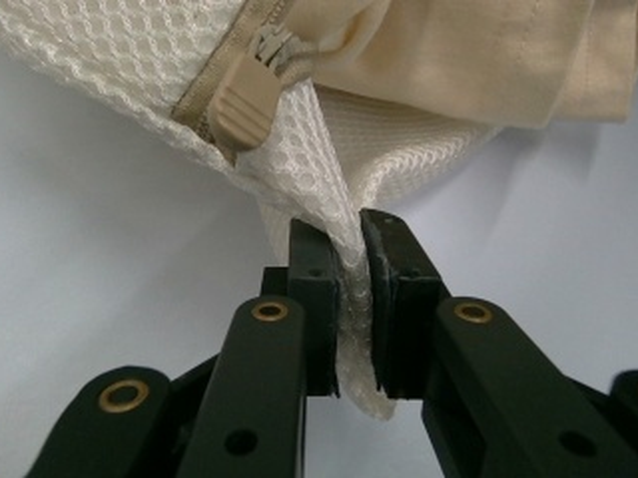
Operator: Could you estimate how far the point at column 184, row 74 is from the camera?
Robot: 0.084 m
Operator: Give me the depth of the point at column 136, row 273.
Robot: 0.127 m
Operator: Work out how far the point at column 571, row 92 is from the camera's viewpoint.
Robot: 0.165 m
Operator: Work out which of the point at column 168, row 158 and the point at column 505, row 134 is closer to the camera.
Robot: the point at column 168, row 158
